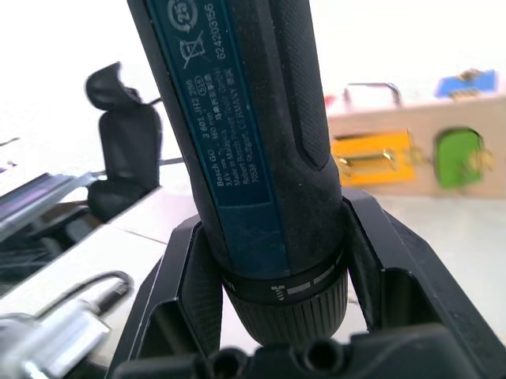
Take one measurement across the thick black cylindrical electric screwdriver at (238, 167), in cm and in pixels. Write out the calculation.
Actual size ≈ 3.0 cm
Edges: (189, 176), (329, 152)
Size in the image = √((329 - 189)² + (176 - 152)²) = 142 px
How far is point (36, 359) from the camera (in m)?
0.136
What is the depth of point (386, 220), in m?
0.068
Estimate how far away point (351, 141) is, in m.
0.440
